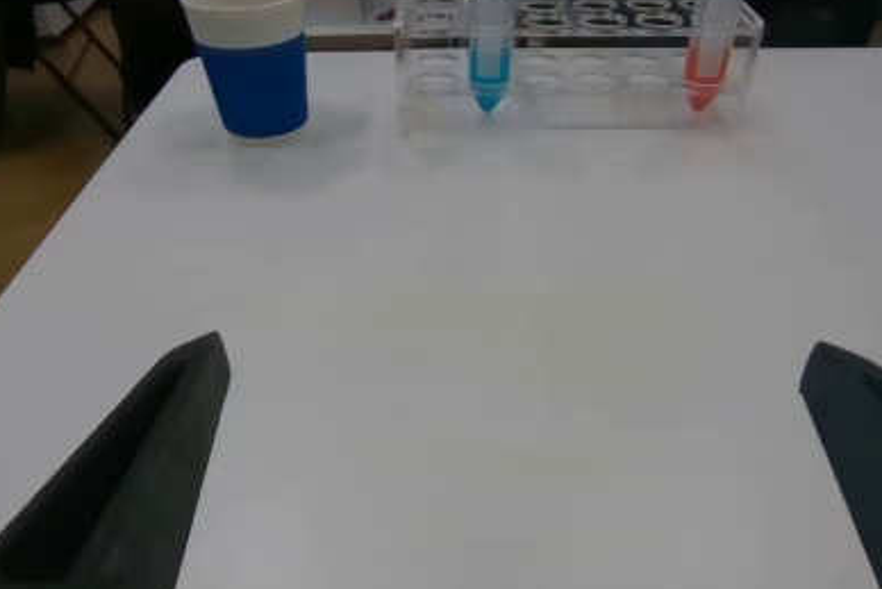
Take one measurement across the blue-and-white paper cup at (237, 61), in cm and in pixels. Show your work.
Physical size ≈ 6.3 cm
Endpoints: (202, 63), (302, 60)
Apparent size = √((302 − 202)² + (63 − 60)²) = 100 px
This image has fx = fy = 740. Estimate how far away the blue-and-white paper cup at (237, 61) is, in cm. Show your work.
Distance from the camera = focal length × physical size ÷ apparent size = 740 × 6.3 ÷ 100 = 46.6 cm
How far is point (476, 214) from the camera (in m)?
0.43
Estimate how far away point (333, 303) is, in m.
0.37
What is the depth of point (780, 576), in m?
0.25
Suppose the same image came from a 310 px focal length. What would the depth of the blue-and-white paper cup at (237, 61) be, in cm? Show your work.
Distance from the camera = focal length × physical size ÷ apparent size = 310 × 6.3 ÷ 100 = 19.5 cm
